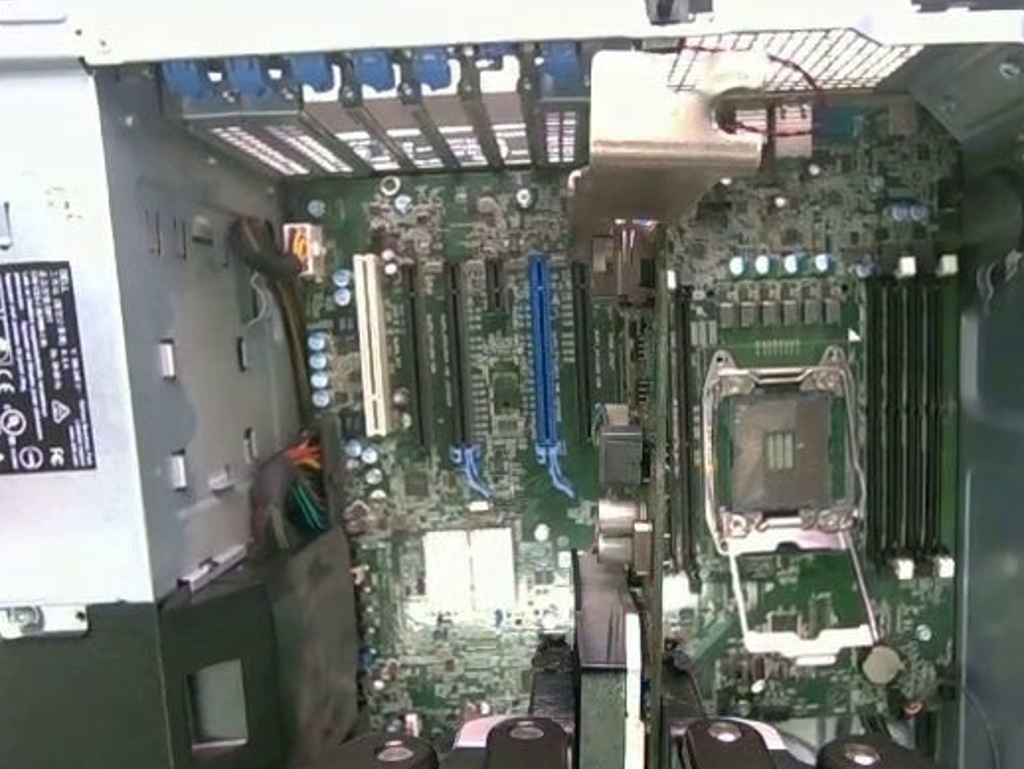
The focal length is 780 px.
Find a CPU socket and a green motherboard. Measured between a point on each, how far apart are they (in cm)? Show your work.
CPU socket: at (779, 439), depth ≈ 38.6 cm
Green motherboard: at (398, 649), depth ≈ 39.8 cm
Offset across the image ≈ 22.0 cm
Depth offset = 39.8 − 38.6 = 1.2 cm
Distance = √(offset across the image² + depth offset²) = √(22.0² + 1.2²) = 22.0 cm
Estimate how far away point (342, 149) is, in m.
0.320
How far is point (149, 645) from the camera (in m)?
0.247
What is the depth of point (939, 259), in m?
0.368
